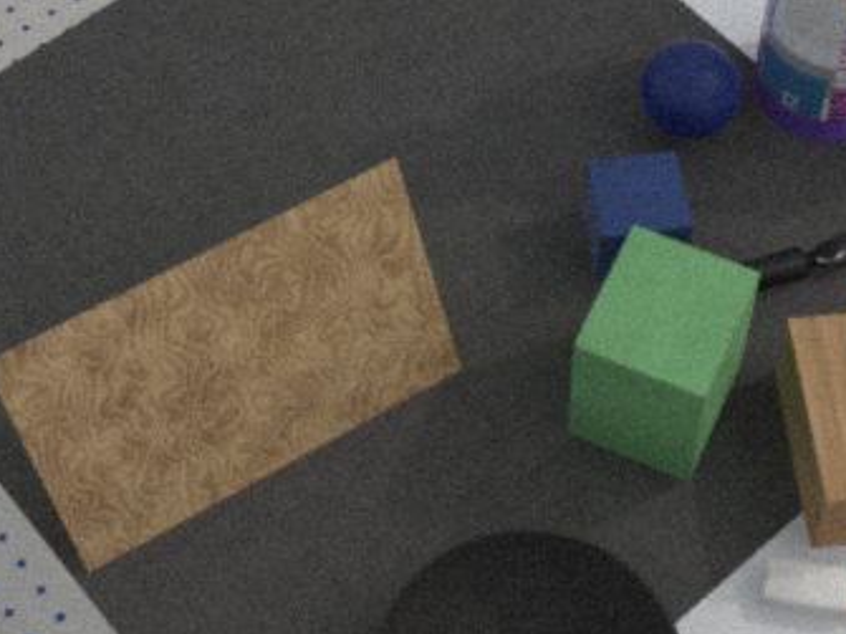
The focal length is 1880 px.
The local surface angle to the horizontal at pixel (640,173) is 0 degrees.
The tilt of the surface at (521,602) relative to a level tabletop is 36 degrees.
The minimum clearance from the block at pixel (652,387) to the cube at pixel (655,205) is 1.5 centimeters.
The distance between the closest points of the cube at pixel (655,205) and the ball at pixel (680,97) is 2.0 centimeters.
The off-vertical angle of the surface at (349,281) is 24 degrees.
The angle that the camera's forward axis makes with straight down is 29 degrees.
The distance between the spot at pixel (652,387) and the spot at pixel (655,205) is 9.2 centimeters.
